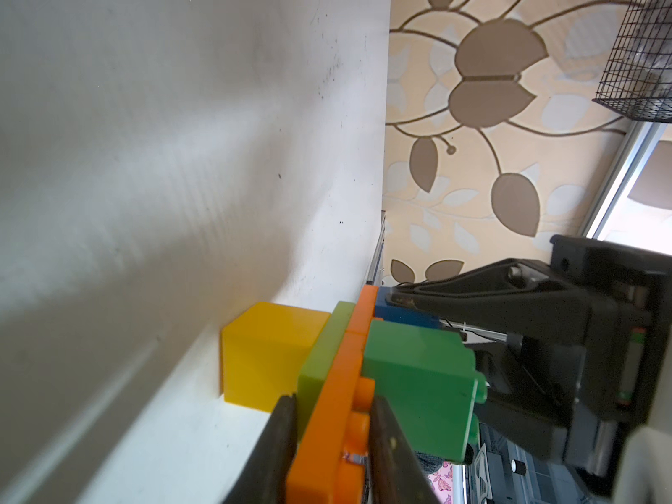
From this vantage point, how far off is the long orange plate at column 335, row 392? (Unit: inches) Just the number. 3.1
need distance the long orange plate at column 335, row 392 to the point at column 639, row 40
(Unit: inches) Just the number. 20.9
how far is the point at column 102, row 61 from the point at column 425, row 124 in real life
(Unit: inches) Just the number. 22.4
